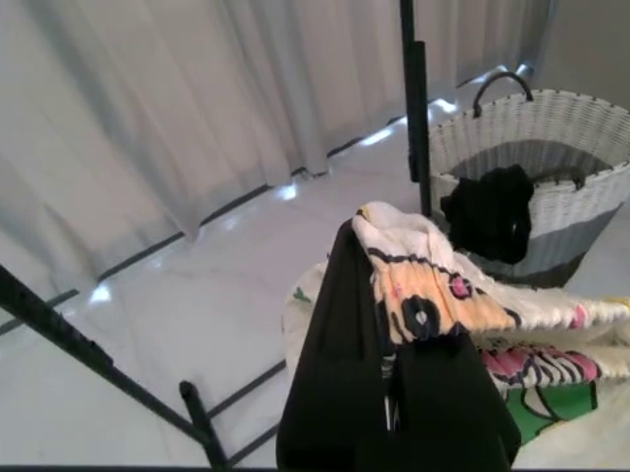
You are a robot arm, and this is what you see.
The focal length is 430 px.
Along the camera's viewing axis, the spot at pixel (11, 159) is 119 centimetres out.
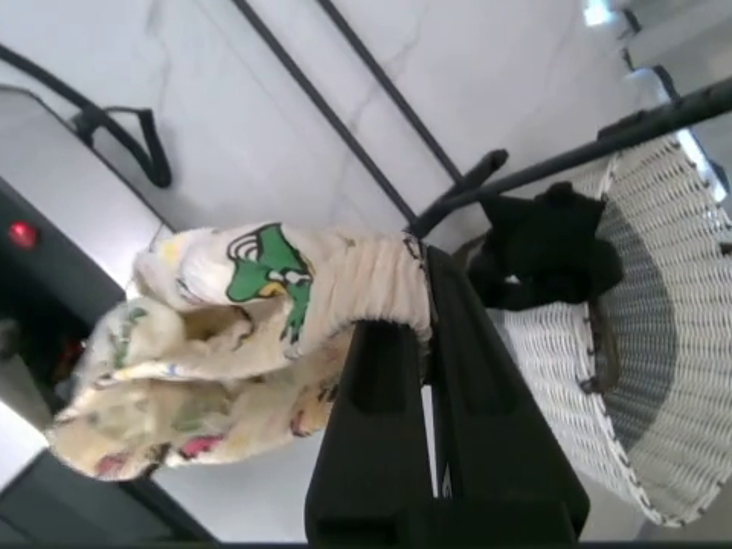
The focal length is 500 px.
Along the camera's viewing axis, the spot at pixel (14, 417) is 34 centimetres out.
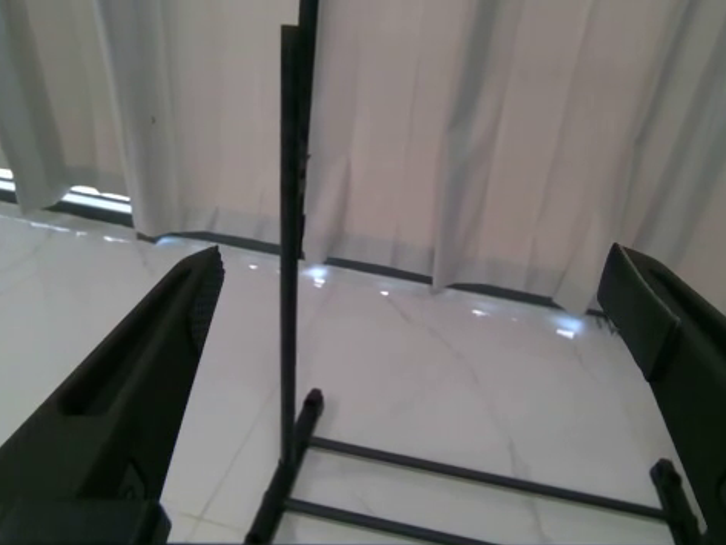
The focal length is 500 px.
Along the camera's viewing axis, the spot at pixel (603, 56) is 116 centimetres out.
